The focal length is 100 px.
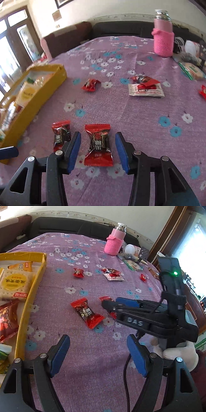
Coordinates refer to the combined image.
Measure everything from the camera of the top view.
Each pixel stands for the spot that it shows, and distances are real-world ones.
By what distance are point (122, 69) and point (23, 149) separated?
30.3 centimetres

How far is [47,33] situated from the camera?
78.45 inches

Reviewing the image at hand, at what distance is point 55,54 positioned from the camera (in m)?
1.150

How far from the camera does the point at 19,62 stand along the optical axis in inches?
75.17

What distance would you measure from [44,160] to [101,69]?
252 millimetres

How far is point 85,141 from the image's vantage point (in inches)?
5.49

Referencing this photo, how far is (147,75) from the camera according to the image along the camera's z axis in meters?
0.216

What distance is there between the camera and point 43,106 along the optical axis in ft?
0.686

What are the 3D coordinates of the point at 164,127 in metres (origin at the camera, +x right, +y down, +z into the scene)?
(0.099, 0.038, 0.130)

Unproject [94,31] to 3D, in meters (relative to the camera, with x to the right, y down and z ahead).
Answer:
(-0.114, -1.190, 1.300)

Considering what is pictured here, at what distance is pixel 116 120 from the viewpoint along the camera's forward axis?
0.154m

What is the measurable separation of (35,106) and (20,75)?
3.169m

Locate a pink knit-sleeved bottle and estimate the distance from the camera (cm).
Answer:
(163,41), 24.0 cm

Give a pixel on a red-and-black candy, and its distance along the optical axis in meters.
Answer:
[99,146], 0.119 meters

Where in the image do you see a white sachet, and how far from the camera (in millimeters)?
(145, 92), 173 millimeters

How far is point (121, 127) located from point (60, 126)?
0.317 ft

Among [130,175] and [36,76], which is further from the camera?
[36,76]

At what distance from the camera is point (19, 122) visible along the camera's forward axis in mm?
149

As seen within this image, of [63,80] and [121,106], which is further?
[63,80]
